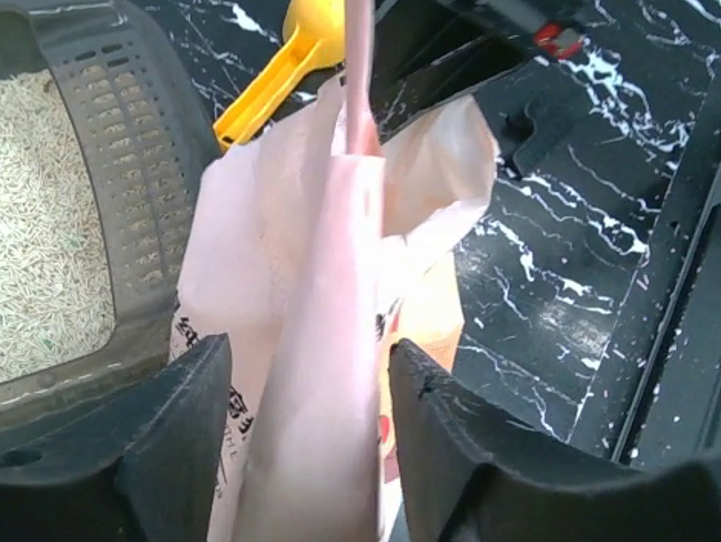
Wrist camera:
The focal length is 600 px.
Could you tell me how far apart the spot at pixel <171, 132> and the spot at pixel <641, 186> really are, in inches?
My estimate is 14.6 in.
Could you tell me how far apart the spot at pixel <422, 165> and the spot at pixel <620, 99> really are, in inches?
My estimate is 14.0 in.
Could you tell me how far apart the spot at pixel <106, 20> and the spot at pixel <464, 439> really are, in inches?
My estimate is 13.5 in.
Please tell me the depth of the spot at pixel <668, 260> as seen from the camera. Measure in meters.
Its depth is about 0.484 m.
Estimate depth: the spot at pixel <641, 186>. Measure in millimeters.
The depth is 495 mm.
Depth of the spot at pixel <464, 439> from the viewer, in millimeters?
The camera is 86 mm from the spot at pixel <464, 439>.
